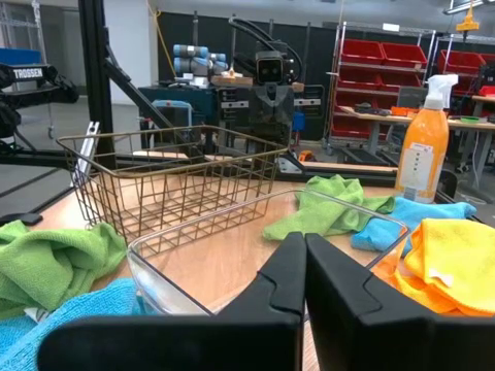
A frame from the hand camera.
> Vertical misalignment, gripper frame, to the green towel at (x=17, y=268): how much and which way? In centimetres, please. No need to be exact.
Down 11 cm.
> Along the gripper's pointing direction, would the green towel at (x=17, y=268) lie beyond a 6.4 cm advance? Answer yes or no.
Yes.
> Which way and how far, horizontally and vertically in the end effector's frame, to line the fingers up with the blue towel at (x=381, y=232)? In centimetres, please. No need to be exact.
Right 15 cm, then down 19 cm.
